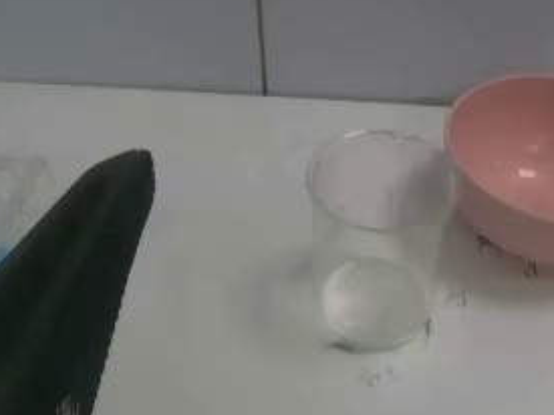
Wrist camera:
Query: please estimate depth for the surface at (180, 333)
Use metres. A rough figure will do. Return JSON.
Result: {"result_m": 0.39}
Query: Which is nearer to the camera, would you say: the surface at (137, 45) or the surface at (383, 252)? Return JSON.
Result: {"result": "surface at (383, 252)"}
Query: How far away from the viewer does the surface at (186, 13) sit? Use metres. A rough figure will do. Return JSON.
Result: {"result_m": 0.52}
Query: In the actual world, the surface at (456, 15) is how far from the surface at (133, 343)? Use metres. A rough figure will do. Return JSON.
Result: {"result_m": 0.33}
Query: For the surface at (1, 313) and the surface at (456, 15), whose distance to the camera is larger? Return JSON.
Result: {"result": "surface at (456, 15)"}
